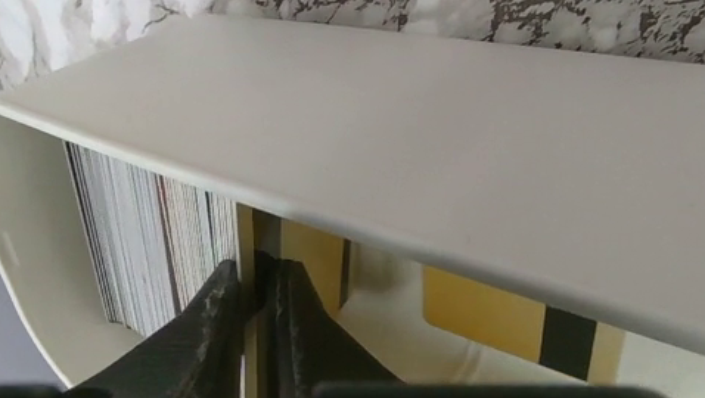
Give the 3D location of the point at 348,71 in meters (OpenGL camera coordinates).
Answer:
(-0.001, 0.028, -0.142)

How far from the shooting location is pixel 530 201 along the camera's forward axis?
95 mm

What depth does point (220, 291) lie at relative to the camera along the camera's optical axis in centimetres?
11.7

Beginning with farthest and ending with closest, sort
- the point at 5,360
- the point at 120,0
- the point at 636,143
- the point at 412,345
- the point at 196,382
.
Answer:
the point at 5,360 > the point at 120,0 > the point at 412,345 > the point at 636,143 > the point at 196,382

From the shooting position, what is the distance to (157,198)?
0.493 ft

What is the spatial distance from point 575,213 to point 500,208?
1.0 centimetres

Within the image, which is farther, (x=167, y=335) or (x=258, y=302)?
(x=258, y=302)

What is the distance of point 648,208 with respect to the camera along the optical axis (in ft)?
0.302

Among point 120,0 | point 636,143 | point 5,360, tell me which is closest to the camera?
point 636,143

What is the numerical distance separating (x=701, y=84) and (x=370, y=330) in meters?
0.104

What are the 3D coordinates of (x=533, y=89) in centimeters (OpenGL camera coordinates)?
(3.4, 2.1, -12.6)

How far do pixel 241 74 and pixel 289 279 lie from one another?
0.170ft

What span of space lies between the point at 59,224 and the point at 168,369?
0.113 metres

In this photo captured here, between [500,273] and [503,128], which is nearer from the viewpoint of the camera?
[500,273]

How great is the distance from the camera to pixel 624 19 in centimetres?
13.1

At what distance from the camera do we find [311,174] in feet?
0.348

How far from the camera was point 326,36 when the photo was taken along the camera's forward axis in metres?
0.161

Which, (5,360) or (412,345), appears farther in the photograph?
(5,360)

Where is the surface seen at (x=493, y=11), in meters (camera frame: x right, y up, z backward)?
(0.031, 0.042, -0.144)

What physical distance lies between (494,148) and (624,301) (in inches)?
1.50

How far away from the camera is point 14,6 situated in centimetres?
25.2

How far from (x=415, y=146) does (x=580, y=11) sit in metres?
0.052

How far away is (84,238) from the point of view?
183 millimetres
